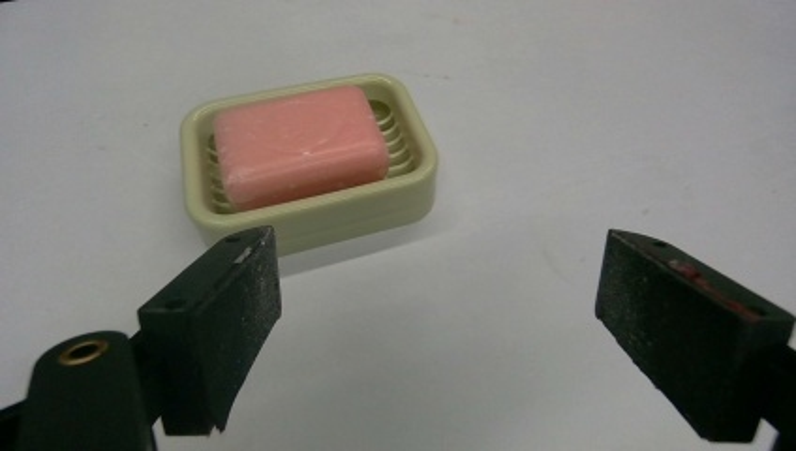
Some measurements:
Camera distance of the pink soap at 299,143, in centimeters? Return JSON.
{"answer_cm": 18.7}

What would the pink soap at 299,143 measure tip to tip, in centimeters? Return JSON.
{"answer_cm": 7.3}

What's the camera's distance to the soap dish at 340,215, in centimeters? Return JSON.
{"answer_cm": 19.5}

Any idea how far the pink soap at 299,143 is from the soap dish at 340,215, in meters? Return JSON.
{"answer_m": 0.038}

